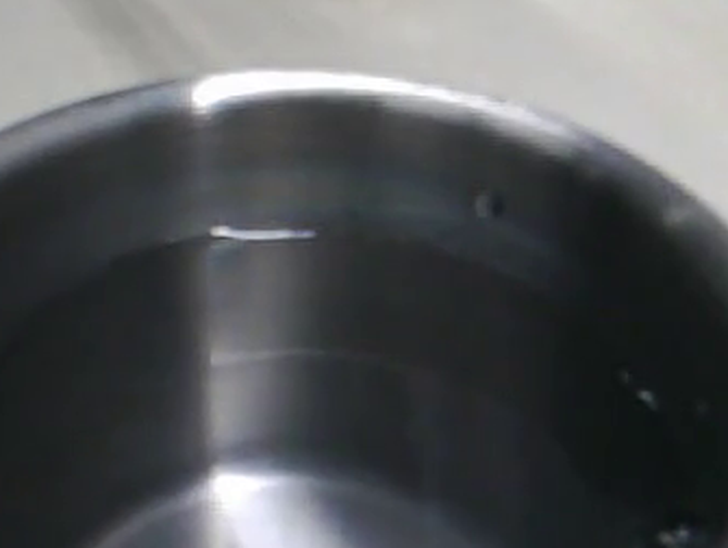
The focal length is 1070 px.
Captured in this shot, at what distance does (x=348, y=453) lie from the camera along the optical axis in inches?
5.53

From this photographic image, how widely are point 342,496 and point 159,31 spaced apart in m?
0.230

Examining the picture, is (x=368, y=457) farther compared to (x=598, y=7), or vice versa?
(x=598, y=7)

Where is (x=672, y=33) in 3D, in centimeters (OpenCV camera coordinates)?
(9.6, -7.6, 34.8)

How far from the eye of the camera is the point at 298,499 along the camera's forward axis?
0.459ft

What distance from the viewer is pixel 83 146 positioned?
115 mm

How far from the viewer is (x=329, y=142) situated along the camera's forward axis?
12.4cm

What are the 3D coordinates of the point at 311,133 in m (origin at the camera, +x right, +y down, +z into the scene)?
(-0.006, -0.016, 0.123)

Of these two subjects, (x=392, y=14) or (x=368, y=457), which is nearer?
(x=368, y=457)

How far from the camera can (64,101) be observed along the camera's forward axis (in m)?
0.296

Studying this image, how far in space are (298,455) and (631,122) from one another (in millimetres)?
191

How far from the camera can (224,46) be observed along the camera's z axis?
0.328m

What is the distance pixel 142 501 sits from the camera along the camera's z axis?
136mm

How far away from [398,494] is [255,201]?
1.66 inches

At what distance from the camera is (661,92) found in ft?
1.037

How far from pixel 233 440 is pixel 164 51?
209 millimetres

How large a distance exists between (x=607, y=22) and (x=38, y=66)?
18.1cm

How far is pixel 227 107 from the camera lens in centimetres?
12.0

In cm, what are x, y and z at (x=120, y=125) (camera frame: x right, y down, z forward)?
(-2.7, -1.7, 11.6)
